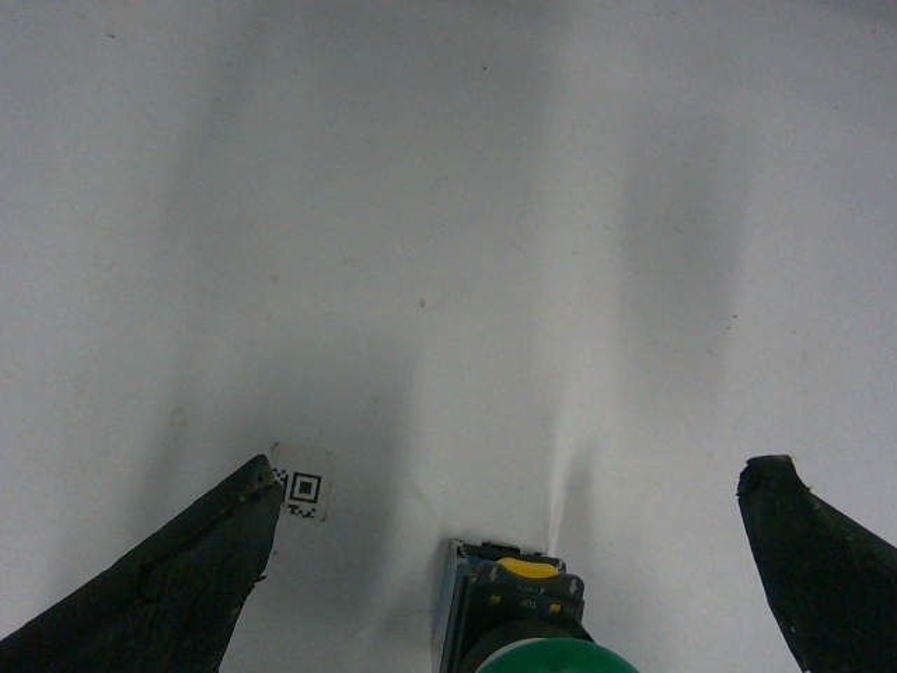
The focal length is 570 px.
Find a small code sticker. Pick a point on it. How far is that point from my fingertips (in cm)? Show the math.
Where the fingertips would meet: at (507, 476), depth ~ 10.1 cm
Small code sticker: at (303, 468), depth ~ 15.6 cm
Ahead = object depth - fingertip depth = 15.6 - 10.1 = 5.5 cm
Right of the fingertips ~ -5.1 cm
Down from the fingertips ~ 1.0 cm
Total distance = sqrt(ahead**2 + right**2 + down**2) = sqrt(5.5**2 + (-5.1)**2 + 1.0**2) = 7.6 cm
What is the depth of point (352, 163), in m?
0.167
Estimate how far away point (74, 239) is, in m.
0.157
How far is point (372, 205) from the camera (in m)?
0.166
